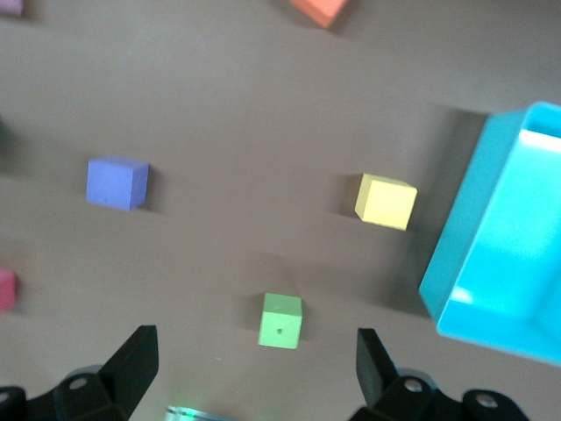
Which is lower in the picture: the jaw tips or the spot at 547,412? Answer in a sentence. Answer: The spot at 547,412 is lower in the picture.
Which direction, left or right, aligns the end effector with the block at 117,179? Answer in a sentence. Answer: The lateral correction needed for the block at 117,179 is to the left.
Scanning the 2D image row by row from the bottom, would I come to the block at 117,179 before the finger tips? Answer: No.
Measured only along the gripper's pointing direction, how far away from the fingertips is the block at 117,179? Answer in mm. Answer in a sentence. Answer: Only counting the approach direction, the block at 117,179 is forward of the fingertip plane by 315 millimeters.
